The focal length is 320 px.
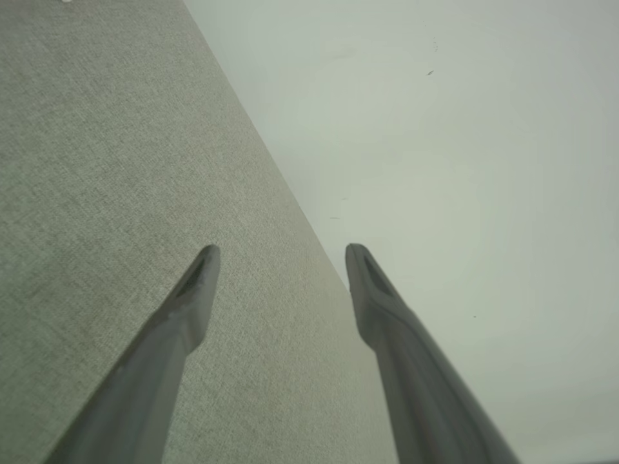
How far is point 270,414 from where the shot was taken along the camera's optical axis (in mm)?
225

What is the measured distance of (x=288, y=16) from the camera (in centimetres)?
48.9

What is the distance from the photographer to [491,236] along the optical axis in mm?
680

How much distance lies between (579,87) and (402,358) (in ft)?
2.239

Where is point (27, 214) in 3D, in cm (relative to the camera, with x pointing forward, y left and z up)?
(12.0, 11.9, 0.8)

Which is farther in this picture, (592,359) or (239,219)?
(592,359)

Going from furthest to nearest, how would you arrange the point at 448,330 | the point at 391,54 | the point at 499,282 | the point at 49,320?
1. the point at 448,330
2. the point at 499,282
3. the point at 391,54
4. the point at 49,320

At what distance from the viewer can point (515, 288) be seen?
74.9 cm

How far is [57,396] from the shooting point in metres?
0.111

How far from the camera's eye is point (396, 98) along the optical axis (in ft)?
1.803

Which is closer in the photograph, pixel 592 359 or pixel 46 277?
pixel 46 277

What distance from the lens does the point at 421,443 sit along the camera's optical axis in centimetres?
5.7

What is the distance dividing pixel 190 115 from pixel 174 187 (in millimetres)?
84

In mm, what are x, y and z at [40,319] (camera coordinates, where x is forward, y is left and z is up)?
(113, 109, -35)

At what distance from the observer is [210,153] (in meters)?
0.264

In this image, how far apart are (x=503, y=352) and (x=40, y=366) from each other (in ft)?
3.338

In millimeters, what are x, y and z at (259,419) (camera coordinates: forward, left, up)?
(211, 35, -132)

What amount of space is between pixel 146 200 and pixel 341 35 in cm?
45.7

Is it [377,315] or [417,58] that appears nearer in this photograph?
[377,315]

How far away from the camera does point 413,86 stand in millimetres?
540

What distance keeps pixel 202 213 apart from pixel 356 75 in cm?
42.3

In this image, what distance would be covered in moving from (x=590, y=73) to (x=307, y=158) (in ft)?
1.556

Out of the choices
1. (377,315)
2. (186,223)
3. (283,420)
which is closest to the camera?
(377,315)
